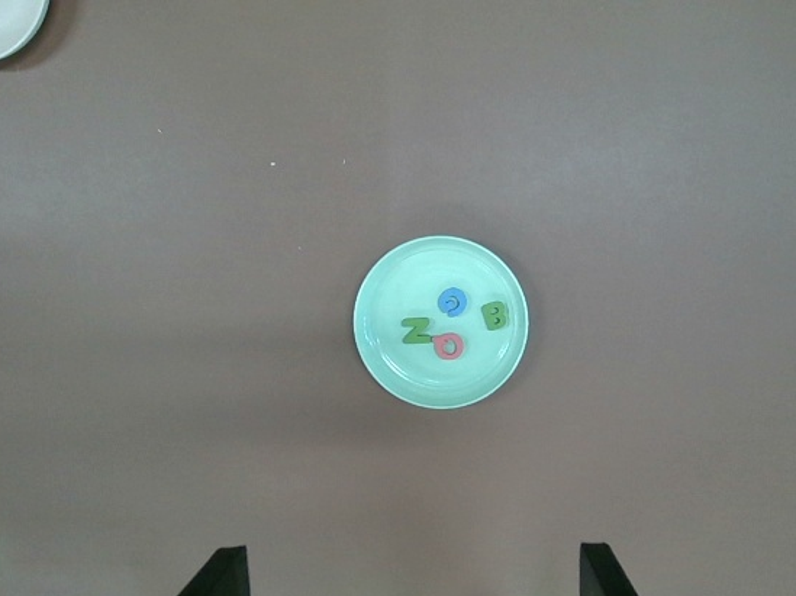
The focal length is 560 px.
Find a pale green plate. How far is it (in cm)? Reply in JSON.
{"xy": [440, 347], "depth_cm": 66.0}
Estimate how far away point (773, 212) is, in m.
0.62
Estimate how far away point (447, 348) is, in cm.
66.0
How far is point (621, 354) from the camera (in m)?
0.66
